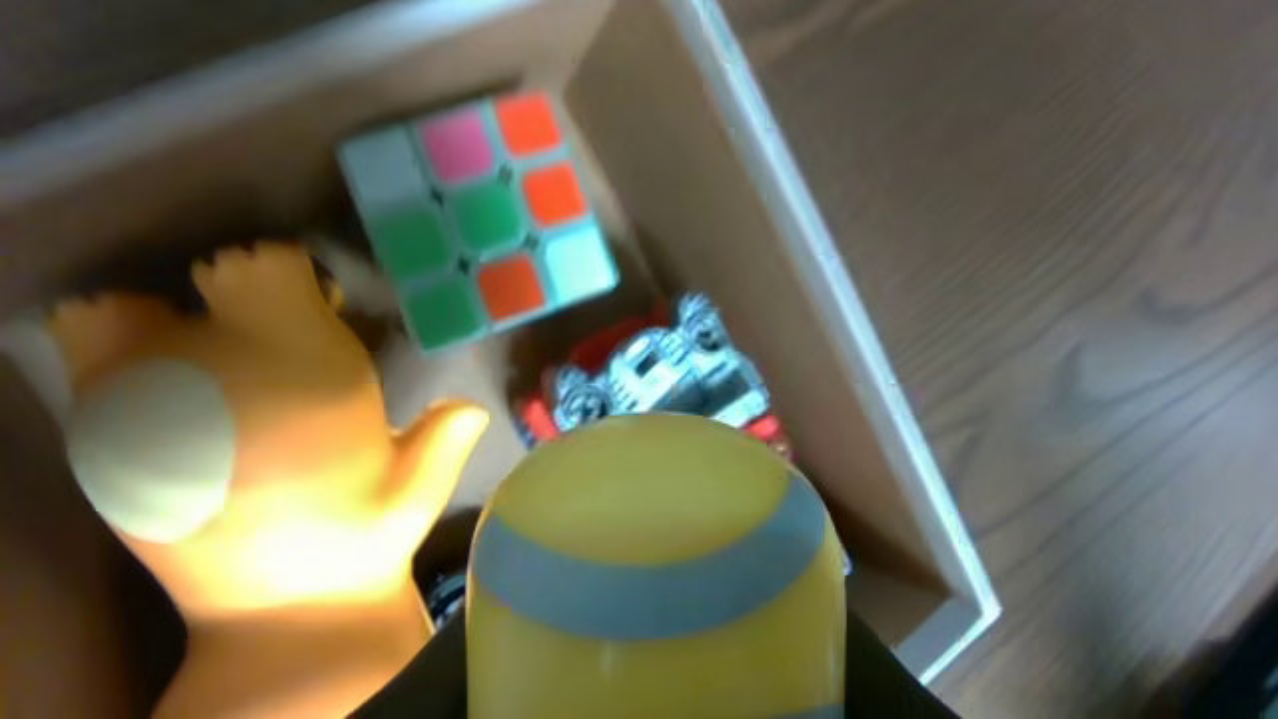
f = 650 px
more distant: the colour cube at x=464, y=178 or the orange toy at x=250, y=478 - The colour cube.
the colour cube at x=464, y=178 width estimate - 5.6 centimeters.
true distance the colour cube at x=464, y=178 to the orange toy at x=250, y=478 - 8.6 centimeters.
